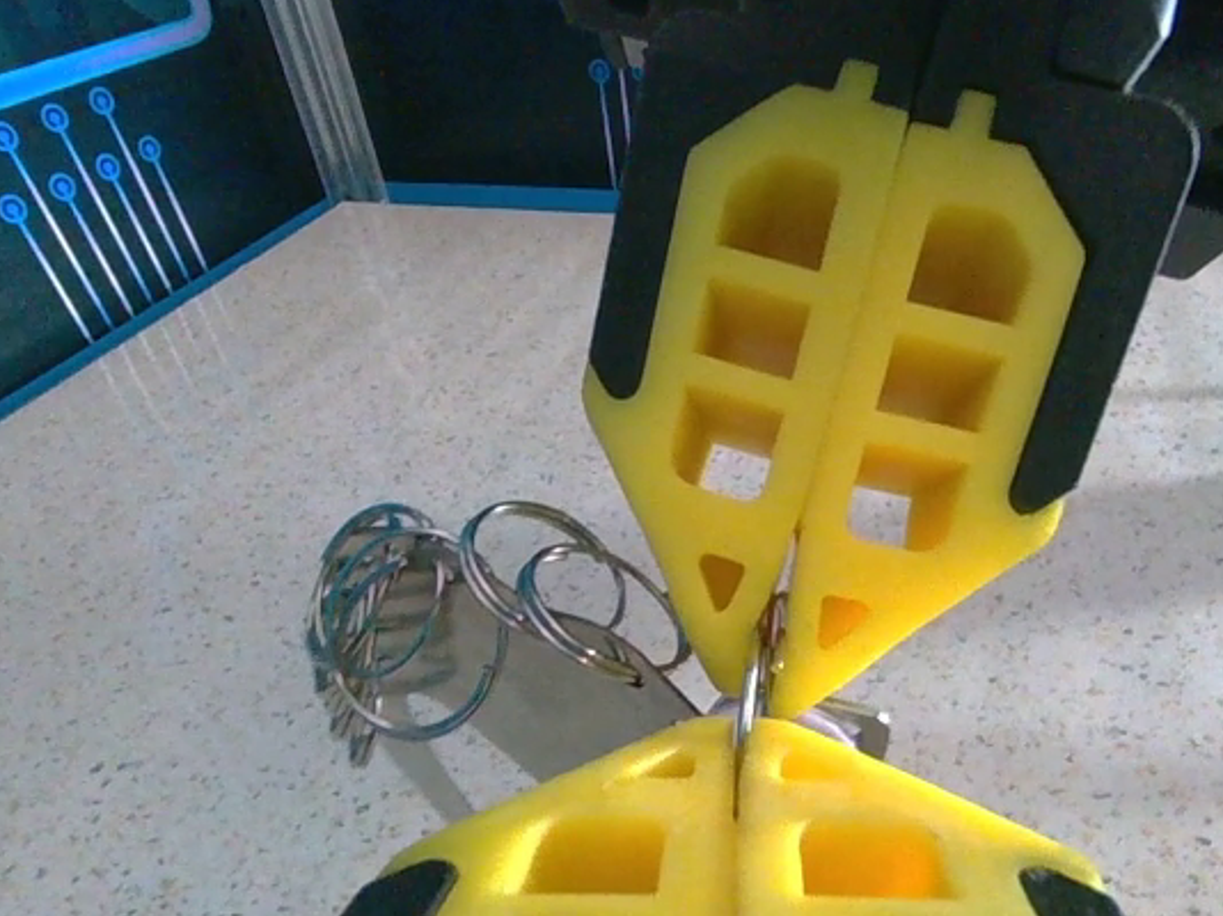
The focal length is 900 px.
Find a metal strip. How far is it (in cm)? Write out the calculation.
Pixel: (282, 3)
Edge pixels: (281, 55), (340, 36)
Size in the image = sqrt((340 - 281)^2 + (55 - 36)^2) = 62 px
Actual size ≈ 5.0 cm
Depth = focal length * actual size / size in the image = 900 * 5.0 / 62 = 72.6 cm
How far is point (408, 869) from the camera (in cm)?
6.3
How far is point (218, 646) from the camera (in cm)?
35.9
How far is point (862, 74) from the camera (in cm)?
8.3
